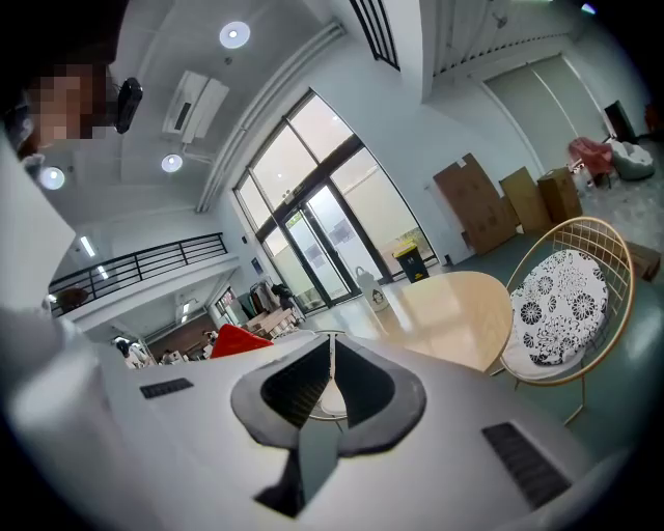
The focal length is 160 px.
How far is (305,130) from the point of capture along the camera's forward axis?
2.688 metres

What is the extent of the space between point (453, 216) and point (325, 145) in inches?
100.51

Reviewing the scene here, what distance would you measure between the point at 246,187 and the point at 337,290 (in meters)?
3.763

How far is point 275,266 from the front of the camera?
13.179ft

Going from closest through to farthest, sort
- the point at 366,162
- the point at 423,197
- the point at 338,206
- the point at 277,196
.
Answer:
the point at 423,197 < the point at 366,162 < the point at 338,206 < the point at 277,196

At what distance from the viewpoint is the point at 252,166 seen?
3.535m

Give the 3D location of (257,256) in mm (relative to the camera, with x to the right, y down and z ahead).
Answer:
(-1906, -88, 3810)

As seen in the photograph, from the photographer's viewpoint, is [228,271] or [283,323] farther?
[228,271]

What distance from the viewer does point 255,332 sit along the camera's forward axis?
2.565m

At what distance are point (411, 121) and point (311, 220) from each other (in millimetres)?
2473

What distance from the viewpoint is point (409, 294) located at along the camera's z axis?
1.967 feet

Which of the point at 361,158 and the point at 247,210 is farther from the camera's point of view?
the point at 247,210

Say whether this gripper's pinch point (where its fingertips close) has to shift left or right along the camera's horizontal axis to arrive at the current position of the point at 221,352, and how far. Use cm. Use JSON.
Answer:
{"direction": "left", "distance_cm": 10.2}

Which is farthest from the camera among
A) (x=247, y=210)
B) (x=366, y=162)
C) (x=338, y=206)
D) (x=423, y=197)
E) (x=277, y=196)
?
(x=247, y=210)

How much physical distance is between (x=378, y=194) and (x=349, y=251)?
118.4 centimetres

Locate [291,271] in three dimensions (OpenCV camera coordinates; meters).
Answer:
(-1.031, 0.279, 3.860)

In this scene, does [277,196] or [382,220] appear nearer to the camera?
[382,220]

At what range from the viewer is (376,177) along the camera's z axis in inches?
96.49

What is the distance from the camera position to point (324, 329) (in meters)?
2.532

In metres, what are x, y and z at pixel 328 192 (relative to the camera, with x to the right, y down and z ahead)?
(-0.073, -1.308, 2.889)

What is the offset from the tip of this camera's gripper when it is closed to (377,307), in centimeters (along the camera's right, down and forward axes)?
(19.4, 14.4, 51.6)

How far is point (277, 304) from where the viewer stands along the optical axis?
3.439 metres

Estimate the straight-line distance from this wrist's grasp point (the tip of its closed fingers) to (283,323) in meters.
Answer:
3.308

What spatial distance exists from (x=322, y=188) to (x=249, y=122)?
89.60 inches

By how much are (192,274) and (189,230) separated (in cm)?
142.4

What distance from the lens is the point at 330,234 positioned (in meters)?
3.122

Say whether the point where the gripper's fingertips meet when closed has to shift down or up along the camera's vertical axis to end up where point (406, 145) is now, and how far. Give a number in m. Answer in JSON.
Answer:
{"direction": "up", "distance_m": 1.690}
